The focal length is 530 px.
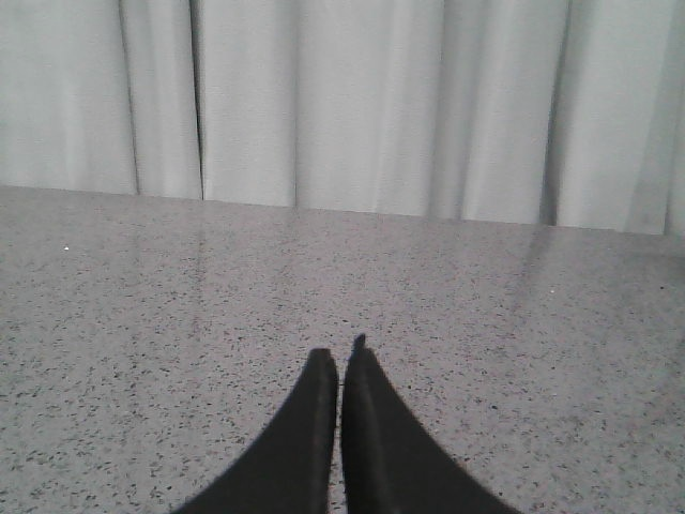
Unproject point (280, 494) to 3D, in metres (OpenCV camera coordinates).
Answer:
(-0.007, 0.031, 0.064)

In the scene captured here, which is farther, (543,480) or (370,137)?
(370,137)

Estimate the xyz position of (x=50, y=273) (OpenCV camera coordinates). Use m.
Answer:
(-0.223, 0.029, 0.407)

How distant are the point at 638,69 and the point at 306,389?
1.987ft

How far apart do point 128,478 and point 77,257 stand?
26.5 centimetres

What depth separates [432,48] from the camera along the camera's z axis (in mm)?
554

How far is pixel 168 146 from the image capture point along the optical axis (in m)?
0.602

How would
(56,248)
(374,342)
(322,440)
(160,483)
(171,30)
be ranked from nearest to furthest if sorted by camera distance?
(322,440), (160,483), (374,342), (56,248), (171,30)

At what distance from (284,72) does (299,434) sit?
54.5 centimetres

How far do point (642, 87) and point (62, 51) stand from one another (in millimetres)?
623

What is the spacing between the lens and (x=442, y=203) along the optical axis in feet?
2.107

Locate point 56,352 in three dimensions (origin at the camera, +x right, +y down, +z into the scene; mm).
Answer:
(-165, 67, 306)

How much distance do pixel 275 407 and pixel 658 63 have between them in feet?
1.758

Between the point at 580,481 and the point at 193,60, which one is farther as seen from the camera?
the point at 193,60

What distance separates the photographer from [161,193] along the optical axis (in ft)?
2.048

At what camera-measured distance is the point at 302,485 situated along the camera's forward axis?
6.6cm

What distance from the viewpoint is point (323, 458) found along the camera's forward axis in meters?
0.073

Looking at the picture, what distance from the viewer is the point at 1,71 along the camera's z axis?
59.0 cm

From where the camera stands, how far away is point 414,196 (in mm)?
614

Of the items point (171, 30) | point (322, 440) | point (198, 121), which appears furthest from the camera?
point (198, 121)

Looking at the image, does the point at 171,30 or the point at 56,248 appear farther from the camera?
the point at 171,30

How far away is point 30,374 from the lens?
285mm

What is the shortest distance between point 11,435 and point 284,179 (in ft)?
1.348
